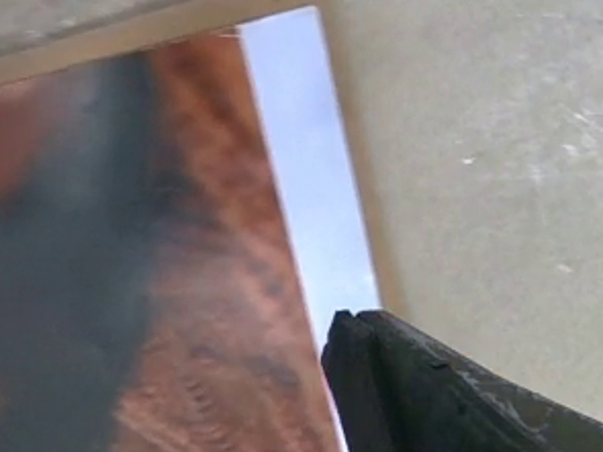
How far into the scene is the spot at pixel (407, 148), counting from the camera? 199 mm.
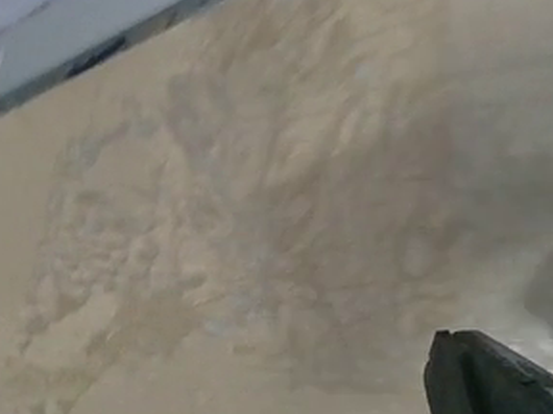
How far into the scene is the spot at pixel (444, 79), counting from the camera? 186 mm.
